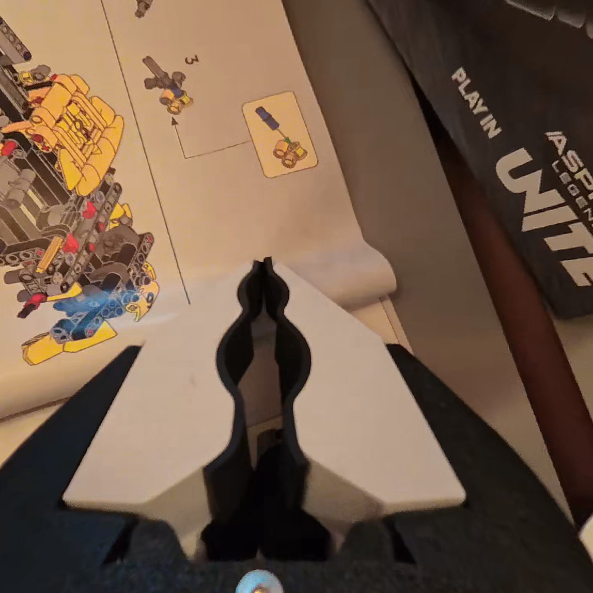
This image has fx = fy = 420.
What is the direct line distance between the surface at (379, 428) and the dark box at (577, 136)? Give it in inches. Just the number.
4.5

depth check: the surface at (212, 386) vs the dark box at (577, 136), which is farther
dark box at (577, 136)

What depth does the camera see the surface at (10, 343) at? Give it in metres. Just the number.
0.133

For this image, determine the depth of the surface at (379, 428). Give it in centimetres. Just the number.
7.6

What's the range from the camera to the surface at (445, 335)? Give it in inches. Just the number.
6.3

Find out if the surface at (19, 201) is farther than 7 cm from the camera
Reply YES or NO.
YES

